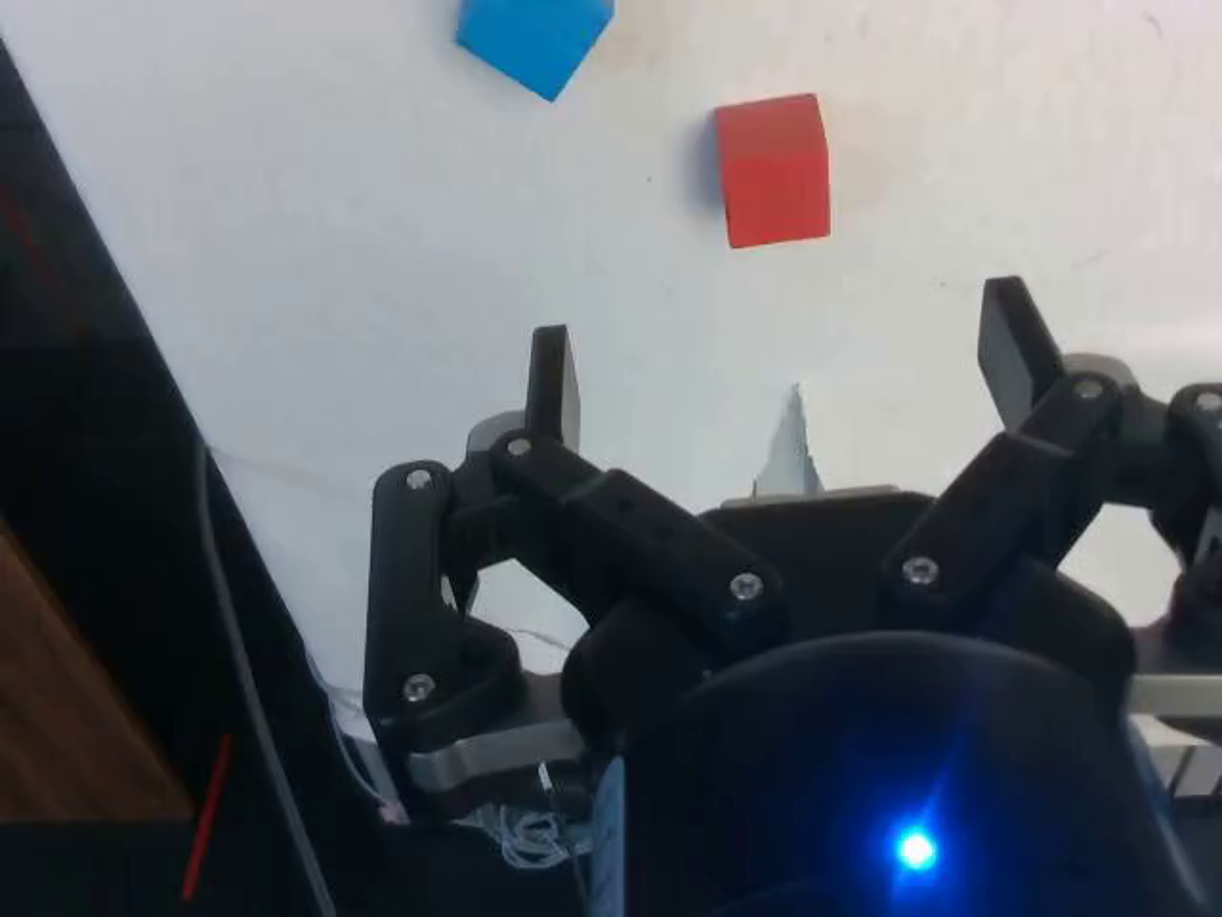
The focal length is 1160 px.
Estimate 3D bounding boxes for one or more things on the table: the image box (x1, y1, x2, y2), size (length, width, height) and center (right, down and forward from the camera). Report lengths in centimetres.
- red cube: [716, 94, 831, 248]; [4.9, 4.8, 5.3]; [7.7, -14.0, 56.0] cm

